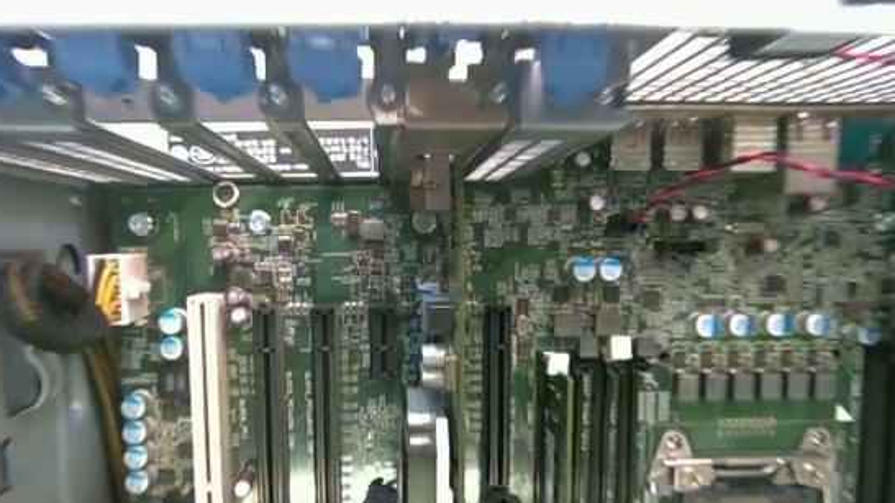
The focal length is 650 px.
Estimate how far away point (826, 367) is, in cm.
24.0
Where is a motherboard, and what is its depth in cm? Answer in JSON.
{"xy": [645, 330], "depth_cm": 23.6}
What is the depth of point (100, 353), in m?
0.221
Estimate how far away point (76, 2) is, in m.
0.078
